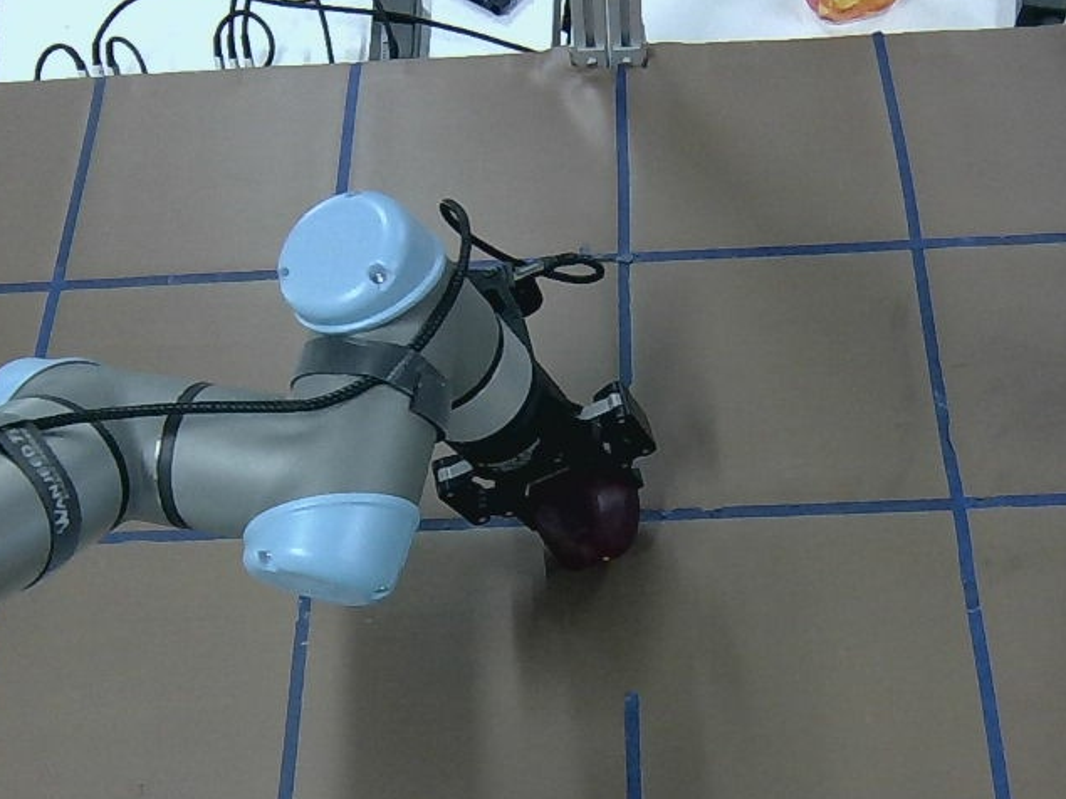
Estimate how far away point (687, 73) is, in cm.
105.6
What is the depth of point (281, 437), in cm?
55.6
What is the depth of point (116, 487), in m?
0.54
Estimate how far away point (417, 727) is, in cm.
82.7
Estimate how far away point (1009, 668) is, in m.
0.82
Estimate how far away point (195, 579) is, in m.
0.88
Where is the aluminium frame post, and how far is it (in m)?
(606, 24), 1.026 m
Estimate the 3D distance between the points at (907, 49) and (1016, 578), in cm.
51.3
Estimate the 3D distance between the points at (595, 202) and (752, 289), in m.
0.16
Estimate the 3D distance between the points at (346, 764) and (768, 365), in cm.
44.4
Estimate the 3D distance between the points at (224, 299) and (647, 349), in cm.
36.0
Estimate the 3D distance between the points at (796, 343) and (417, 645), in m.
0.38
